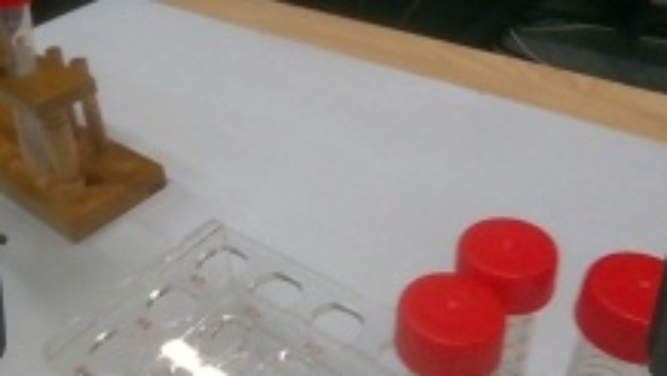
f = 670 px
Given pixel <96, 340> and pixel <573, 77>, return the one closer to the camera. Pixel <96, 340>.
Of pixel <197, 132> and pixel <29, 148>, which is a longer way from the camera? Pixel <197, 132>.
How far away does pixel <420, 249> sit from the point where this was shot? 33.5cm.
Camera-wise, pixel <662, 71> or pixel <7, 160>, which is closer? Pixel <7, 160>.
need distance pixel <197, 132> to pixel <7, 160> 12.0cm.
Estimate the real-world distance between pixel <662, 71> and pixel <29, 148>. 175.2cm.
